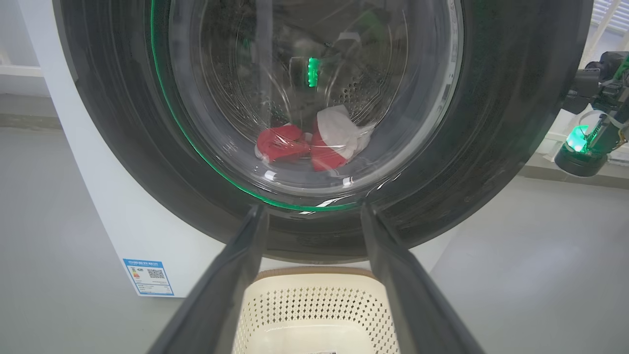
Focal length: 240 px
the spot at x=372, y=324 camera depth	47.1 cm
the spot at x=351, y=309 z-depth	49.3 cm
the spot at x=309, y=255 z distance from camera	37.6 cm
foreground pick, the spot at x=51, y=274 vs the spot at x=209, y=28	the spot at x=209, y=28
